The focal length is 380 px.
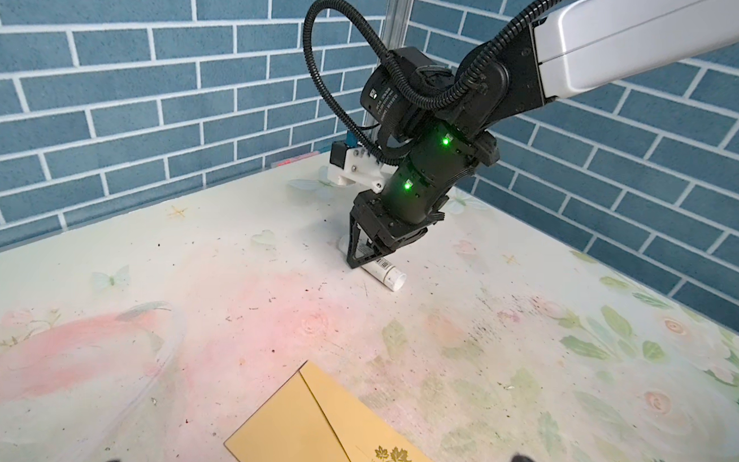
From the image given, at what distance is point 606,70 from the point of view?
0.30 m

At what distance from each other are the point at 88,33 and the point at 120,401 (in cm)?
38.5

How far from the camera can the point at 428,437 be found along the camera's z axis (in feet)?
1.14

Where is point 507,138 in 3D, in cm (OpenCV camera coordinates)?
(23.8, -15.2, 73.9)

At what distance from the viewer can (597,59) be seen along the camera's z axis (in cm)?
30.3

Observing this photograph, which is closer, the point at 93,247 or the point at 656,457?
the point at 656,457

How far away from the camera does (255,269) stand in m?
0.47

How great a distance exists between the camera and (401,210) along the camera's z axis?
429mm

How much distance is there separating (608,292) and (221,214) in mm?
563

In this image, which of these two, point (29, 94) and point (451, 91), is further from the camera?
point (29, 94)

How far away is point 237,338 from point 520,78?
33.9 centimetres

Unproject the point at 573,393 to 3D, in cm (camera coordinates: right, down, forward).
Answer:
(20.9, 16.2, 42.8)

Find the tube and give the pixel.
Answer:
(383, 273)

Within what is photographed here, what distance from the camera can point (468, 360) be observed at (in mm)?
429

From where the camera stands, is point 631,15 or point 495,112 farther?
point 495,112

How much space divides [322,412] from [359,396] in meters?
0.04

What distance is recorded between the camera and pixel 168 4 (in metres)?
0.46

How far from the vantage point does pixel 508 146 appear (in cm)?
74.4
